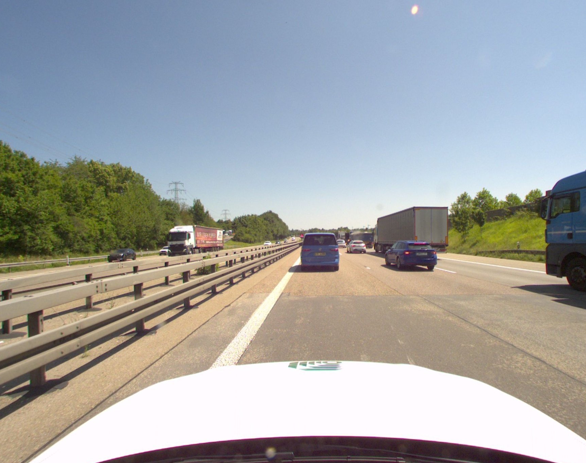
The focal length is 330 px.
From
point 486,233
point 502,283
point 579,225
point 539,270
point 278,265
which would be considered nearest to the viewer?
point 579,225

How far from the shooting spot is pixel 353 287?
10308 mm

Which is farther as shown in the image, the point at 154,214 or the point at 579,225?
the point at 154,214

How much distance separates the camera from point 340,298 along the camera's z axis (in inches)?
331

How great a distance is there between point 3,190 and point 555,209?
146 feet

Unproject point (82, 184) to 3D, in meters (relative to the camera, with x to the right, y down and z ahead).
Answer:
(-32.73, -7.18, 53.55)

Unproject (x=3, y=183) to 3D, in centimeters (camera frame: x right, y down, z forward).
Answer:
(-2884, -477, 3472)

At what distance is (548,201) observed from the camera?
10.1 metres

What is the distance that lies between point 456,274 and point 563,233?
4.51m

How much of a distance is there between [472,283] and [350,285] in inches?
161

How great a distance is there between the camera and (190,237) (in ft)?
138

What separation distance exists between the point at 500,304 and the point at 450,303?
1074mm

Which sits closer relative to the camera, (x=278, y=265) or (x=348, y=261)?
(x=278, y=265)

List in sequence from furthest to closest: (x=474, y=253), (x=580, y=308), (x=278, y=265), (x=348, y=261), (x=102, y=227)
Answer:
(x=102, y=227) → (x=474, y=253) → (x=348, y=261) → (x=278, y=265) → (x=580, y=308)

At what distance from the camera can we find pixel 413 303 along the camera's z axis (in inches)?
296

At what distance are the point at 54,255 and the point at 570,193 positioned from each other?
48.0 meters

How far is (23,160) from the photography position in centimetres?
3837

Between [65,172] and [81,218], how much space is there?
17487mm

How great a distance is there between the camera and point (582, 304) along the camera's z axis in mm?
7129

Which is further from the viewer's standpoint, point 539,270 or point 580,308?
point 539,270

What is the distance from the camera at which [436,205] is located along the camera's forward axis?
23669 millimetres

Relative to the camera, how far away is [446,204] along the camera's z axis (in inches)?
933

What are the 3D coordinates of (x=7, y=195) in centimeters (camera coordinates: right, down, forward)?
(-2823, -347, 3440)
